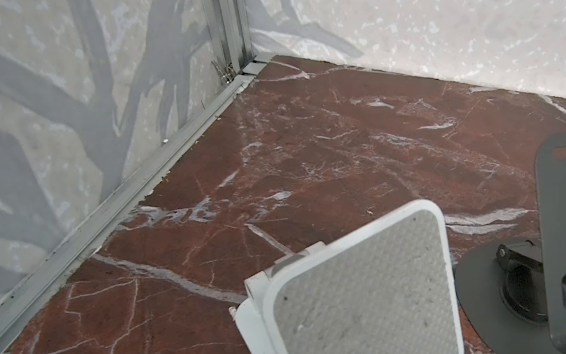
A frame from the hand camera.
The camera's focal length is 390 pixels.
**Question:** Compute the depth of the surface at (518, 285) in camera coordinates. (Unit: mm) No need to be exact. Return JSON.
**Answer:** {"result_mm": 191}

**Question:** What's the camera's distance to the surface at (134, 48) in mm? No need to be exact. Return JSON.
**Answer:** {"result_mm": 389}

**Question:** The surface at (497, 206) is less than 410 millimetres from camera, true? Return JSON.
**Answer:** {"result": true}

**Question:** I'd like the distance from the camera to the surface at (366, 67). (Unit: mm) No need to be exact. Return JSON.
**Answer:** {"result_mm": 410}

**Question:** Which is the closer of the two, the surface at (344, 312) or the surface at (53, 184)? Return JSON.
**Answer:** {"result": "surface at (344, 312)"}

